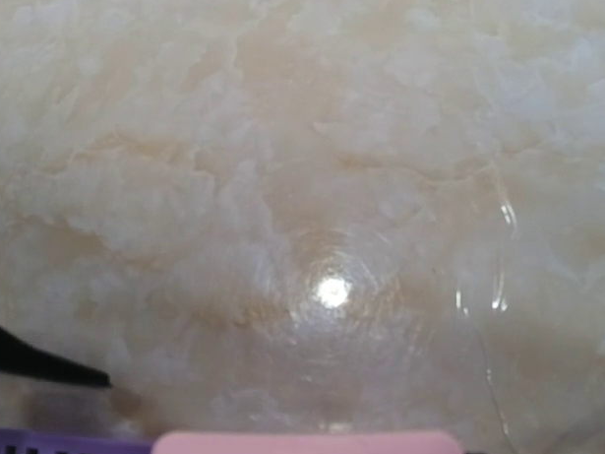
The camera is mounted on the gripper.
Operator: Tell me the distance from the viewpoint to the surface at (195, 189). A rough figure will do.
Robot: 21 centimetres
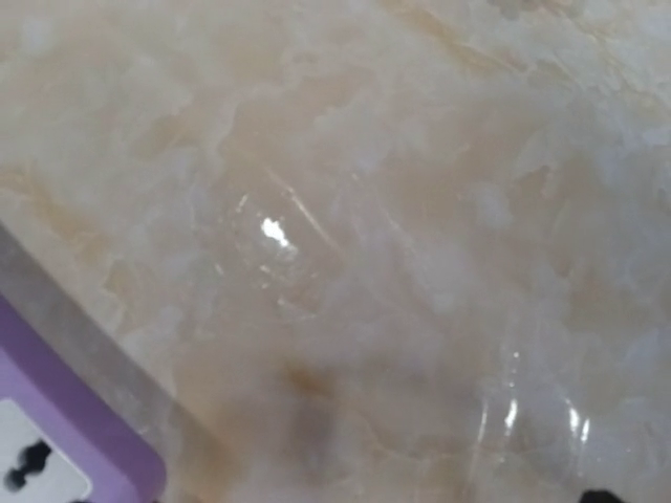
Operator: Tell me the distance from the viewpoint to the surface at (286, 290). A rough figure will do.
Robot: 17 centimetres
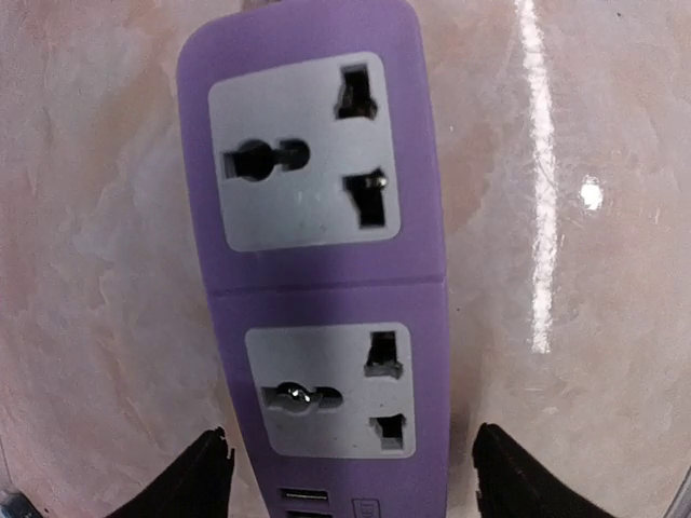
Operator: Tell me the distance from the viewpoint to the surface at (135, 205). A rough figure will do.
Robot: 11 centimetres
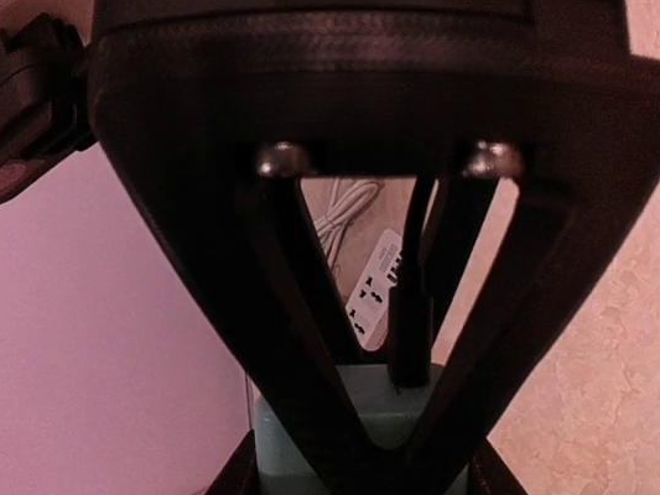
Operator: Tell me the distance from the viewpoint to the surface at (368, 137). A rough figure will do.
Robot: 4 centimetres
